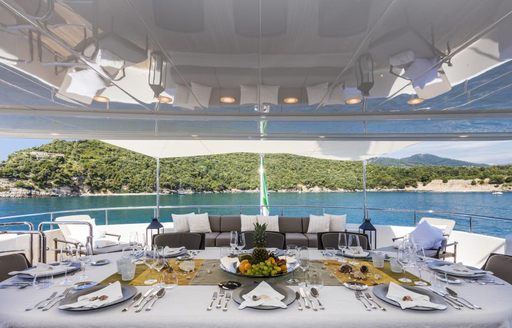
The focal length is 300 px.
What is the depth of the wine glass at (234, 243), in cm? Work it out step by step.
Edge pixels: (234, 231), (233, 256)
Physical size across the view: about 19.4 cm
Size in the image = sqrt((234 - 233)^2 + (256 - 231)^2) = 25 px
Distance from the camera = focal length * physical size / size in the image = 300 * 19.4 / 25 = 232.8 cm
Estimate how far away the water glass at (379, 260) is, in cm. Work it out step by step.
Edge pixels: (378, 251), (378, 268)
Physical size across the view: about 11.6 cm
Size in the image = 268 - 251 = 17 px
Distance from the camera = focal length * physical size / size in the image = 300 * 11.6 / 17 = 204.7 cm
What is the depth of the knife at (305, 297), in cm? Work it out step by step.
Edge pixels: (300, 286), (309, 308)
Physical size across the view: about 12.0 cm
Size in the image = sqrt((309 - 300)^2 + (308 - 286)^2) = 24 px
Distance from the camera = focal length * physical size / size in the image = 300 * 12.0 / 24 = 150.0 cm
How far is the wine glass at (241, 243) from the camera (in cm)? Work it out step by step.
Edge pixels: (242, 232), (240, 252)
Physical size across the view: about 16.0 cm
Size in the image = sqrt((242 - 240)^2 + (252 - 232)^2) = 20 px
Distance from the camera = focal length * physical size / size in the image = 300 * 16.0 / 20 = 240.0 cm
